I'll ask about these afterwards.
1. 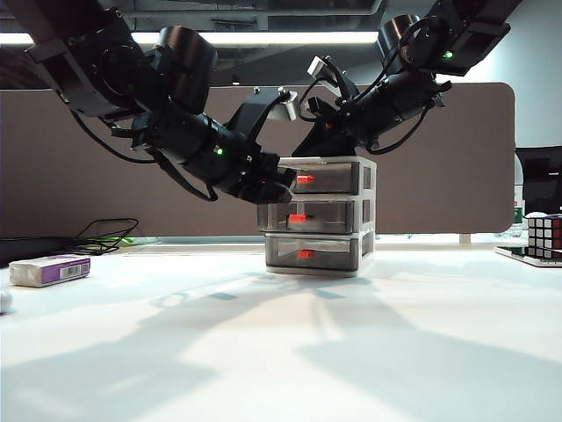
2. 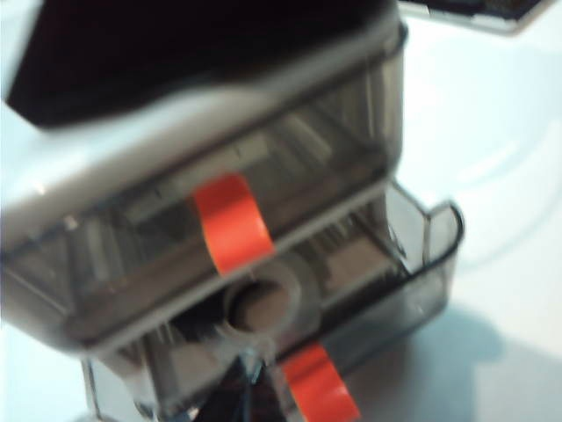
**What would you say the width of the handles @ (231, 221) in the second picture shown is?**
16mm.

